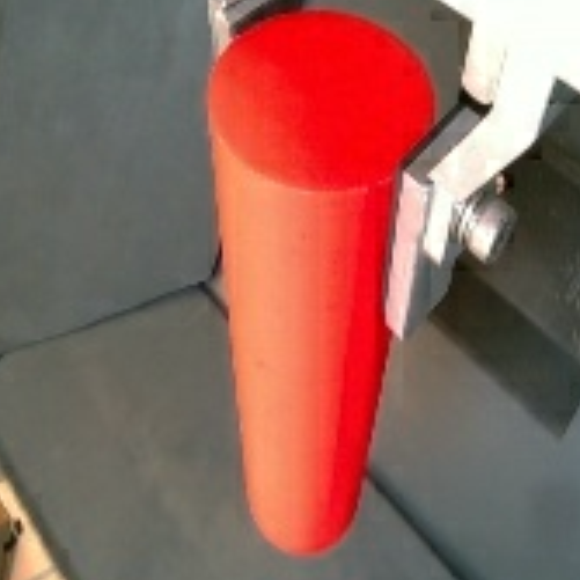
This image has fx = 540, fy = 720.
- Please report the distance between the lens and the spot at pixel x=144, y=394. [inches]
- About 18.9 inches.
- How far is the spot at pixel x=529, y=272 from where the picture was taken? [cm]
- It's roughly 34.0 centimeters from the lens.
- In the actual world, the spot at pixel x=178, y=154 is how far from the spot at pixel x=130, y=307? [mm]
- Around 124 millimeters, point to point.
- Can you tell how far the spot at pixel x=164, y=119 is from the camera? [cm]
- The spot at pixel x=164, y=119 sits about 45.3 centimeters away.
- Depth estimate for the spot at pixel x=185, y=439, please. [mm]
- Maybe 456 millimeters.
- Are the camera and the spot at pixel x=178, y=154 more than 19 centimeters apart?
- yes
